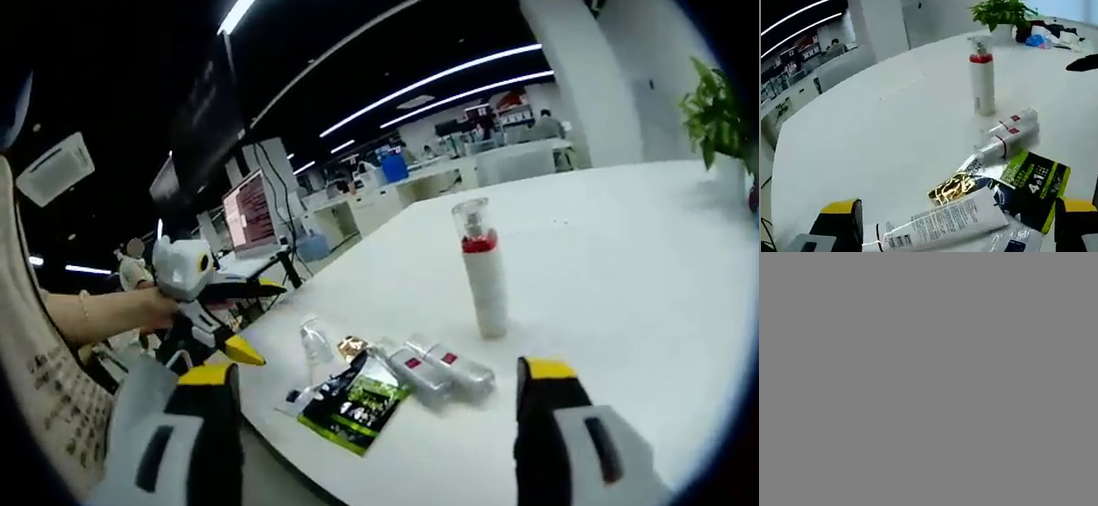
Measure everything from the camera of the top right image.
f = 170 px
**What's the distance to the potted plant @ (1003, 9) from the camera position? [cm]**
approx. 74.3 cm

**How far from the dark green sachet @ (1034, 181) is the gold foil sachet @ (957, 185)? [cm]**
approx. 11.1 cm

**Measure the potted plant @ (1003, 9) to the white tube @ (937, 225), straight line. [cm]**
approx. 105.3 cm

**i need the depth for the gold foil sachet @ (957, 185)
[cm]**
approx. 22.5 cm

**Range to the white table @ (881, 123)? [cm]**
approx. 41.7 cm

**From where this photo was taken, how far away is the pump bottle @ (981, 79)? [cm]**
approx. 30.0 cm

